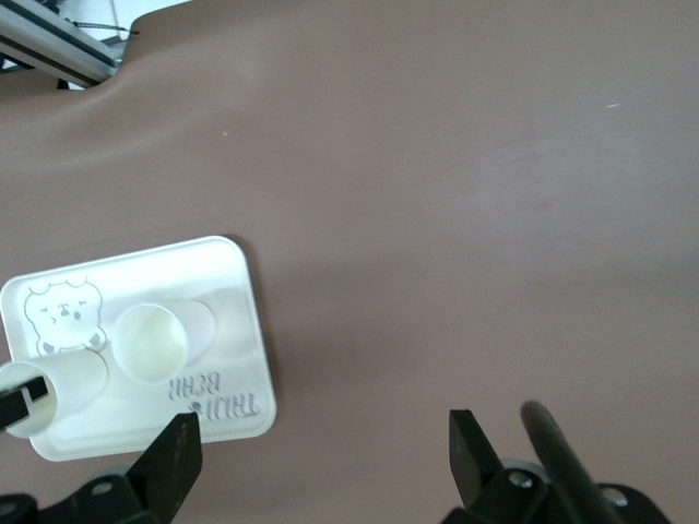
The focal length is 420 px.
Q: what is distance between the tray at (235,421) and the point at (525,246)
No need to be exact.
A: I get 36 cm.
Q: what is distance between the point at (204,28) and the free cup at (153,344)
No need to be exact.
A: I get 34 cm.
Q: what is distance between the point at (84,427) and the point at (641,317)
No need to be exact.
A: I get 62 cm.
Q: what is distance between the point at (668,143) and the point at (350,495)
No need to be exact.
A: I get 47 cm.
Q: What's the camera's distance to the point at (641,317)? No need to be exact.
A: I'd estimate 40 cm.
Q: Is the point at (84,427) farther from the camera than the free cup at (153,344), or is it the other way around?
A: The point at (84,427), it's more distant.
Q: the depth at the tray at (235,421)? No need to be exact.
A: Its depth is about 47 cm.
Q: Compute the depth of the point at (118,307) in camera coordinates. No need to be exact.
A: 48 cm from the camera.
